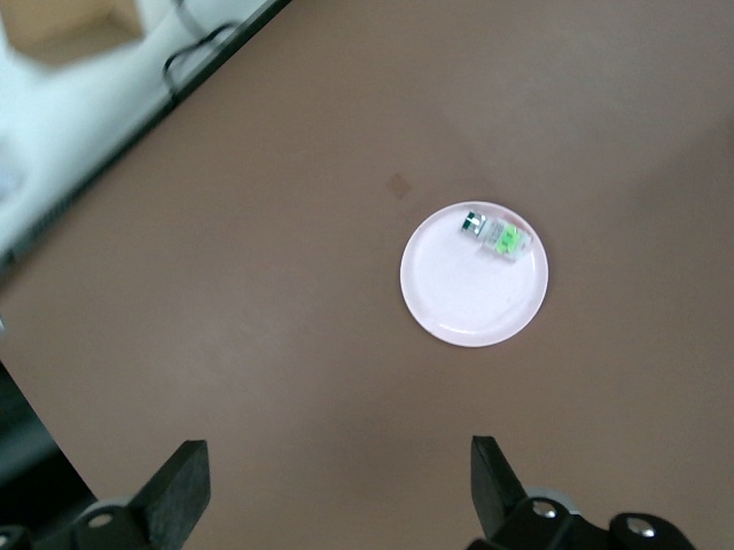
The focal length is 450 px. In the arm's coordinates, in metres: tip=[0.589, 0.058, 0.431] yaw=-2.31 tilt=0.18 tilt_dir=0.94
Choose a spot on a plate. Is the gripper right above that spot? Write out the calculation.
Plate: pixel (473, 297)
Spot straight below the gripper: (421, 292)
Offset right in the picture ≈ 0.067 m
Offset up in the picture ≈ -0.007 m
Picture right, in the arm's axes = (cos(yaw), sin(yaw)) = (cos(-2.31), sin(-2.31)) = (-0.674, -0.739)
Picture up, in the arm's axes = (-sin(yaw), cos(yaw)) = (0.739, -0.674)
Move = offset right × picture right + offset up × picture up = 0.067 × (-0.674, -0.739) + (-0.007) × (0.739, -0.674) = (-0.050, -0.045) m
Target = tip + move = (0.589, 0.058) + (-0.050, -0.045) = (0.539, 0.013) m
Distance to move = √((-0.050)² + (-0.045)²) = 0.067 m
Lined up (within 0.02 m)? 0.067 ≥ 0.02, so no
